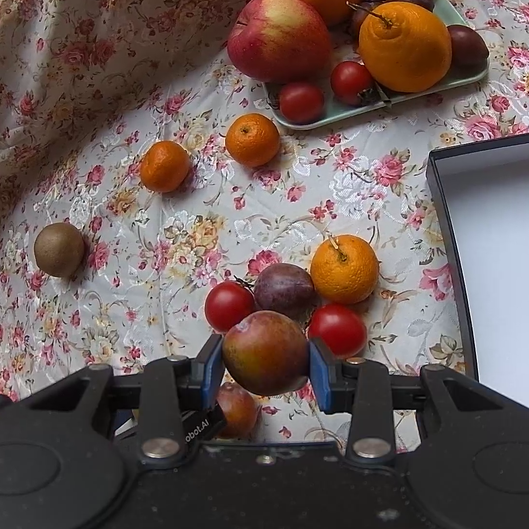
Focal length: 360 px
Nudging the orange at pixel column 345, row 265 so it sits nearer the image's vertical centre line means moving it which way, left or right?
Left.
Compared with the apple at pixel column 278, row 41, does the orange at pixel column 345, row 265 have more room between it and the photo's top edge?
Yes.
